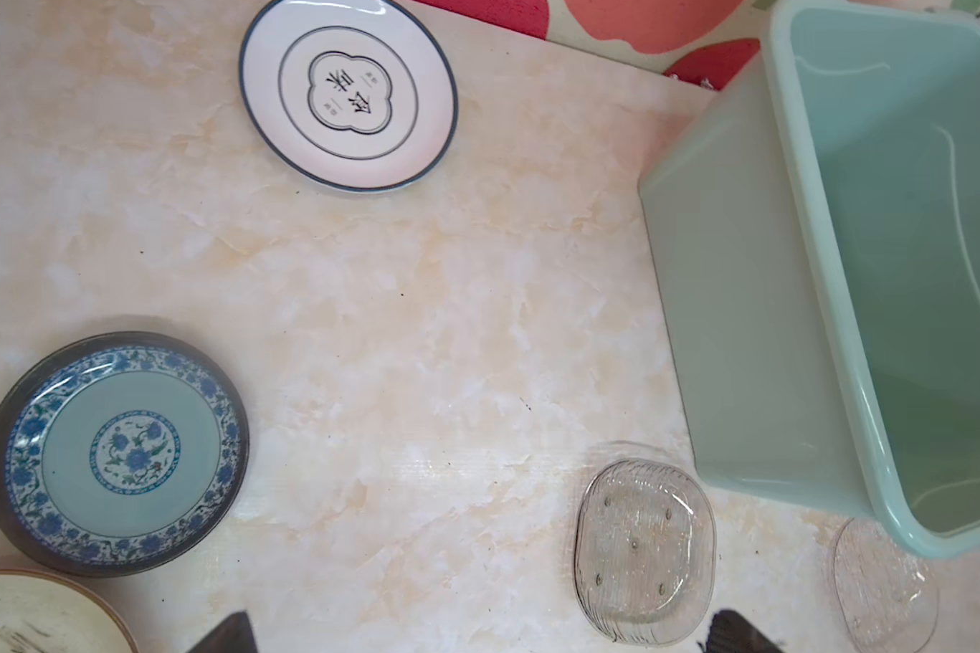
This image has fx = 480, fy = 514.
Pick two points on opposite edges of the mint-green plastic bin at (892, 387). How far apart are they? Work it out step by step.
True span ~ 34.2 cm
Edge pixels: (775, 5), (940, 555)
Span in the image = sqrt((940 - 775)**2 + (555 - 5)**2) = 574 px
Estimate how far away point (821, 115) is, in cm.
46.6
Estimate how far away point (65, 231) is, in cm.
34.8
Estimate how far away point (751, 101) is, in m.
0.348
